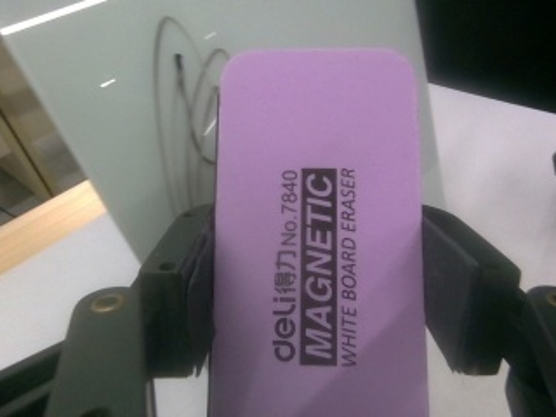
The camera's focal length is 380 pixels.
**What is the depth value of the spot at (73, 72)? [mm] Digits only.**
121

**What's the depth of the spot at (320, 353) in this frame? [mm] Digits only.**
76

**Looking at this photo, what's the depth of the spot at (292, 301)? [mm] Digits only.**
78

